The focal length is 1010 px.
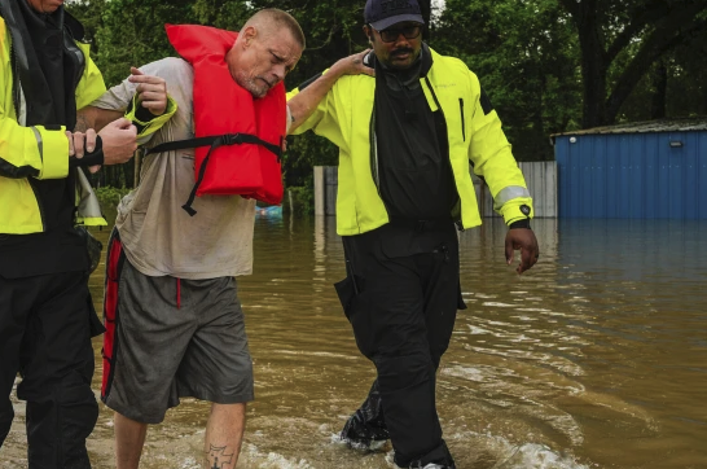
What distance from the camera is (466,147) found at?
449cm

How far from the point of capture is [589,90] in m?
31.8

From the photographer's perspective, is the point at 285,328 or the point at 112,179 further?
the point at 112,179

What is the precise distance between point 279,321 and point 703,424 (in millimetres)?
4409

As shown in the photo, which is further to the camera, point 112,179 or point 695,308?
point 112,179

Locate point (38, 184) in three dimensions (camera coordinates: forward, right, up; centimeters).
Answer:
(322, -101, 16)

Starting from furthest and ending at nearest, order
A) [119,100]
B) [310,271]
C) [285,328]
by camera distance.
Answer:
[310,271] → [285,328] → [119,100]

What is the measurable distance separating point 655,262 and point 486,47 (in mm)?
25877

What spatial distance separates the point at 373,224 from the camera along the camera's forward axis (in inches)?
174

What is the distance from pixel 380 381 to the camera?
4474 mm

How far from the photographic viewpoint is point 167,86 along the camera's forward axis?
3688 millimetres

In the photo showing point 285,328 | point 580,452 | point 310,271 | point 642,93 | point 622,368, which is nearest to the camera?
point 580,452

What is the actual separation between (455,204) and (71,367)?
189cm

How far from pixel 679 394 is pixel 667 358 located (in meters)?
1.09

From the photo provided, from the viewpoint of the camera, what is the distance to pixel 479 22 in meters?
37.9

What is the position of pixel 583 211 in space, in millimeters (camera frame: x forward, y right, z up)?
(28514, 6480, 637)

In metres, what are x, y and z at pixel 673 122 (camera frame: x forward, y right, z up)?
(29.43, 9.30, 3.25)

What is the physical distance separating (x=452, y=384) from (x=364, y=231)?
2.00 m

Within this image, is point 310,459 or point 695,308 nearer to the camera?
point 310,459

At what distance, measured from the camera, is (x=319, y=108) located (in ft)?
14.9

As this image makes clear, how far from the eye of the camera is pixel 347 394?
19.6 ft

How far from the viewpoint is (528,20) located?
37.0m

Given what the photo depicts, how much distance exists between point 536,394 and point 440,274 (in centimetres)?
164
